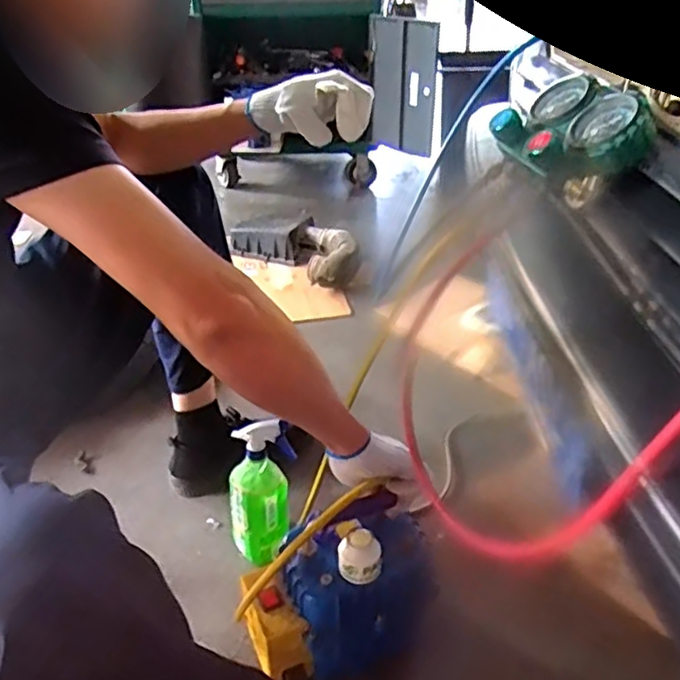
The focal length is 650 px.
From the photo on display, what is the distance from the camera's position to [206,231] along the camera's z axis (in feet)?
3.625

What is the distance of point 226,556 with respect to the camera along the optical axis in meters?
1.198

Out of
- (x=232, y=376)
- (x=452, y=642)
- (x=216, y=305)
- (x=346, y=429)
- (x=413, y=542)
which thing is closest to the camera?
(x=216, y=305)

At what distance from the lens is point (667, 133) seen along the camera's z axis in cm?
66.4

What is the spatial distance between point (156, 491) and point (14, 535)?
1.081 meters

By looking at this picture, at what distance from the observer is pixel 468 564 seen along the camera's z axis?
1.040 meters

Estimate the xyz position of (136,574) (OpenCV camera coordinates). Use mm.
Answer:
(-141, 163, 447)

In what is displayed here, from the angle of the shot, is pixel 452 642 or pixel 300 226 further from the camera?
pixel 300 226

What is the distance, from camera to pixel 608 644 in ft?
3.268

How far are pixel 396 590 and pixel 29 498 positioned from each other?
1.987 feet

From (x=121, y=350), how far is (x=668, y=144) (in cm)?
75.6

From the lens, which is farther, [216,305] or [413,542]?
[413,542]

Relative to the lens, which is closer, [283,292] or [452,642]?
[452,642]

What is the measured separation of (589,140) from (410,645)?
79.8cm

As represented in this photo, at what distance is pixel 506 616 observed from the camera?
3.376ft

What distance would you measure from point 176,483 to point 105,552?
93.8 centimetres

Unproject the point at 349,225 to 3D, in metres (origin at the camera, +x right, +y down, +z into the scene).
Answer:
(0.042, -0.522, 2.948)

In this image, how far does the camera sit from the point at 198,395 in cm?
127.3

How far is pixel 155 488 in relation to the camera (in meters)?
1.425

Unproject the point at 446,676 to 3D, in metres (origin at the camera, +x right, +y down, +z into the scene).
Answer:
(0.169, 0.536, 1.027)

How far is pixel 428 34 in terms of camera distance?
2.513 meters

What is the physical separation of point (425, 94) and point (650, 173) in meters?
2.190

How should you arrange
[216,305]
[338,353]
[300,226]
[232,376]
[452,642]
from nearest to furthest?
1. [216,305]
2. [232,376]
3. [452,642]
4. [338,353]
5. [300,226]
